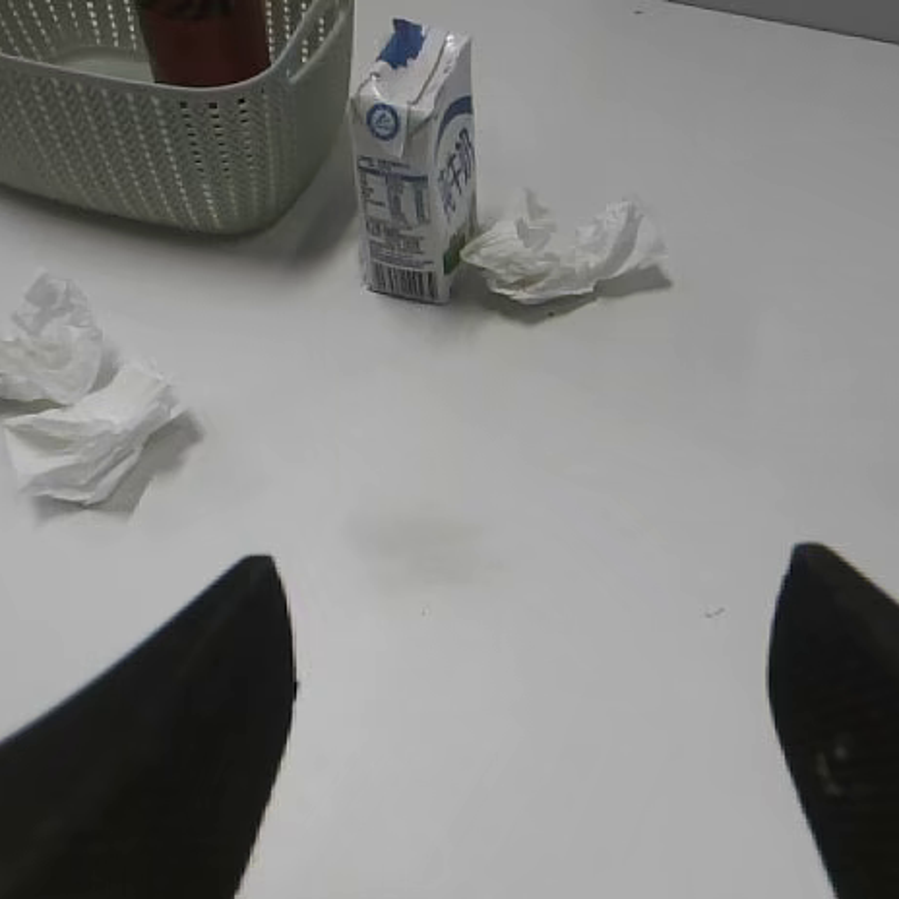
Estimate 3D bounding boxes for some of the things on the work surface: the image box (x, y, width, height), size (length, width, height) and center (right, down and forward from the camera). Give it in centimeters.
crumpled white tissue: [6, 362, 176, 144], [6.3, 4.4, 2.6], [-13.8, -0.4, 39.8] cm
crumpled white tissue: [461, 190, 205, 114], [9.7, 4.5, 4.0], [5.4, -9.6, 45.2] cm

